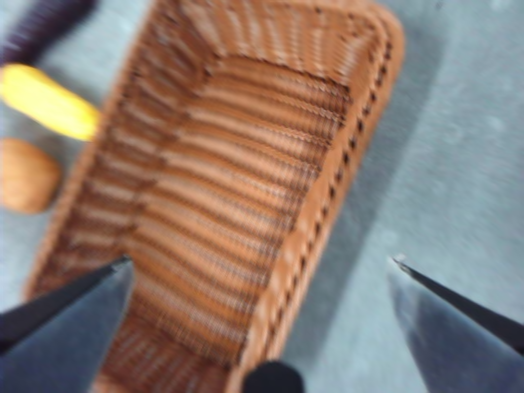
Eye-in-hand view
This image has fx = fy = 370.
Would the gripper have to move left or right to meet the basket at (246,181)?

Left

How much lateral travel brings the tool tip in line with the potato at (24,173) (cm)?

20.6 centimeters to the left

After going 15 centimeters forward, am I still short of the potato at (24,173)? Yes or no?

Yes

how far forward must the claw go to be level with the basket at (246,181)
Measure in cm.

15.3 centimeters

